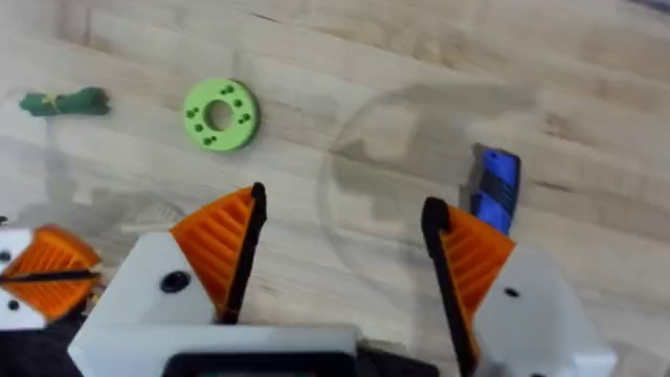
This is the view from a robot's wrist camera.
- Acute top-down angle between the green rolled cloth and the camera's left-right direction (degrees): 2
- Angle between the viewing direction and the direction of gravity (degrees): 12
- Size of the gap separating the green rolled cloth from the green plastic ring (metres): 0.103
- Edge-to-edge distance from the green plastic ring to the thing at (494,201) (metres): 0.263
